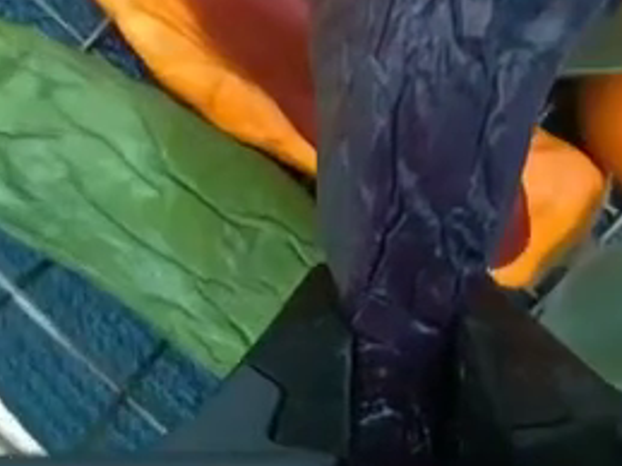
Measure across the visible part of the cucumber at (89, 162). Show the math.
Real span ≈ 3.6 cm
Edges: (34, 246), (142, 84)
Span in the image = √((142 - 34)² + (246 - 84)²) = 195 px
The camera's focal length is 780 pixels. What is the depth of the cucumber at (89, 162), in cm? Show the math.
Depth = focal length × real span / span in the image = 780 × 3.6 / 195 = 14.4 cm
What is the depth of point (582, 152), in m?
0.154
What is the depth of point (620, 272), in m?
0.128
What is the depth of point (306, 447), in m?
0.059
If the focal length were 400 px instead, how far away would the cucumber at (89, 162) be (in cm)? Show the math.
Depth = focal length × real span / span in the image = 400 × 3.6 / 195 = 7.4 cm
